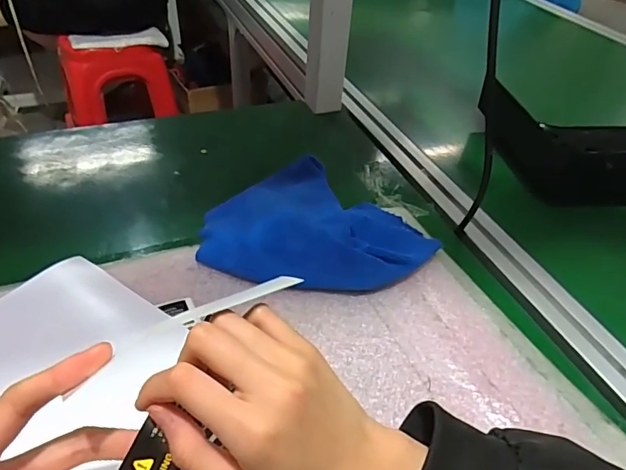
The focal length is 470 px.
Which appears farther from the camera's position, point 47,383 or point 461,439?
point 461,439

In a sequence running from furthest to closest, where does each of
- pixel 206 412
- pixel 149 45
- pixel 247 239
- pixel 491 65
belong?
pixel 149 45 → pixel 247 239 → pixel 491 65 → pixel 206 412

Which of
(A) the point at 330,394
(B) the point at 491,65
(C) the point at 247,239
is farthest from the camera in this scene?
(C) the point at 247,239

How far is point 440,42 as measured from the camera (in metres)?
1.197

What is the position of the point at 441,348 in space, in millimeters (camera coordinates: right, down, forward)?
(97, 85, 355)

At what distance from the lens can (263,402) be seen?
0.650 feet

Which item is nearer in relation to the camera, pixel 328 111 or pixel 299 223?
pixel 299 223

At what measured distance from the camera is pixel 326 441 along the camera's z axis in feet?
0.691

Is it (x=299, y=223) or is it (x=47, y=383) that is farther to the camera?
(x=299, y=223)

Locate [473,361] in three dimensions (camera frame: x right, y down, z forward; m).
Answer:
(0.118, 0.093, 0.347)

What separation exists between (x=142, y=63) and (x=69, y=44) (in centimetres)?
20.9

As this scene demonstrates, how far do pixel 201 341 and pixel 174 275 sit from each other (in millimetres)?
192

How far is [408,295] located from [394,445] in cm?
16.9

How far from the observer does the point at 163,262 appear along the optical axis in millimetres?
397

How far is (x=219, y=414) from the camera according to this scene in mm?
194

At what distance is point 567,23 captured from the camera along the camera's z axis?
0.973 meters

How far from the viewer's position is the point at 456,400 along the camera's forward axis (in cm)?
32.4

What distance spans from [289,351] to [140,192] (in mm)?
332

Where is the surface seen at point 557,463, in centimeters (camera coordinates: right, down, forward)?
(11.6, 10.8, 22.3)

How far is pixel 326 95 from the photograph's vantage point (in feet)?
2.045

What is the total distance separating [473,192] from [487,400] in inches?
13.63

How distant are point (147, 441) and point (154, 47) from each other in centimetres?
152.8

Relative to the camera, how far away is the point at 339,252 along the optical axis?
0.395m
